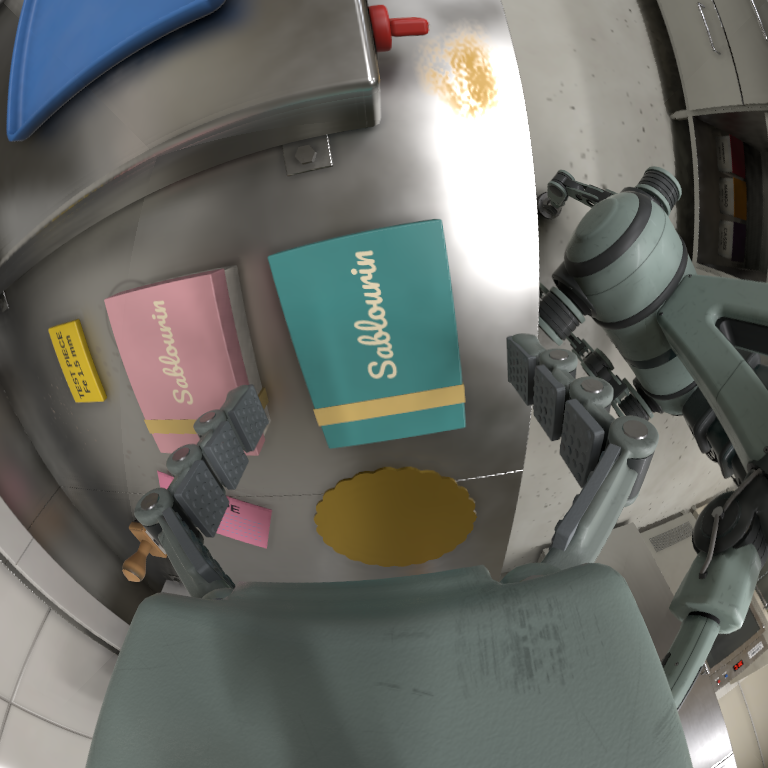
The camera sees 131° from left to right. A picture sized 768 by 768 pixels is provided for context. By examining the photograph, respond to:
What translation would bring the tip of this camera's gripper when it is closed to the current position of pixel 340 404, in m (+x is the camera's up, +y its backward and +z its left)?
(-0.013, -0.045, 0.024)

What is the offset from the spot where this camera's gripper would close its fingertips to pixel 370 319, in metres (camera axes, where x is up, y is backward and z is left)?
(0.032, -0.020, 0.005)

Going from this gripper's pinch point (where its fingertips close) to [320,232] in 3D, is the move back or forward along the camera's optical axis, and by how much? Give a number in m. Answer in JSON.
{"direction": "forward", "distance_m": 0.034}

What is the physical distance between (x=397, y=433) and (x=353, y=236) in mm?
117

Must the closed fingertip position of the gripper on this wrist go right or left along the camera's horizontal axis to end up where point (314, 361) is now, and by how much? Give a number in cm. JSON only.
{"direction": "left", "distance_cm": 3.6}

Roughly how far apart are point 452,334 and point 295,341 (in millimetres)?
84

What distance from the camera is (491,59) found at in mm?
127

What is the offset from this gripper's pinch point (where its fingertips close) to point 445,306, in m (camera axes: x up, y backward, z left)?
(0.038, -0.017, -0.033)

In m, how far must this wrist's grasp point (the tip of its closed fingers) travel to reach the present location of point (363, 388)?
0.041

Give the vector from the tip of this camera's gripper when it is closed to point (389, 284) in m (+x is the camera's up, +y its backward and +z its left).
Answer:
(0.048, -0.012, -0.005)

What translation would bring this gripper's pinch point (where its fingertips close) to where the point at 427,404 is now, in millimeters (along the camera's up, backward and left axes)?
(-13, -45, -27)

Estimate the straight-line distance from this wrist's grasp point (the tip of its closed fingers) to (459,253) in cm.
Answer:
10.0

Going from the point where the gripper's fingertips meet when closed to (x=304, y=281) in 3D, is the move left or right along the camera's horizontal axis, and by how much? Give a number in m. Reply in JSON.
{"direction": "left", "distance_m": 0.038}

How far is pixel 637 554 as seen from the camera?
4.907 feet

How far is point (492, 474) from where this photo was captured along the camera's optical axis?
278 millimetres

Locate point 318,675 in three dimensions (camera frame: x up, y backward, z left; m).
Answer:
(-0.036, -0.030, 0.008)

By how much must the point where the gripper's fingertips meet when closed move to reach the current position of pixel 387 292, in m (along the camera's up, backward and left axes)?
(0.044, -0.014, -0.004)

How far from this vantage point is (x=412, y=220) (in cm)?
18.1

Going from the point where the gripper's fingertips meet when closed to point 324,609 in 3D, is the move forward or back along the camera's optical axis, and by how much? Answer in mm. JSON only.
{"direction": "back", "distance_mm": 110}

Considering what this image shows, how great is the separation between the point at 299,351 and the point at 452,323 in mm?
83
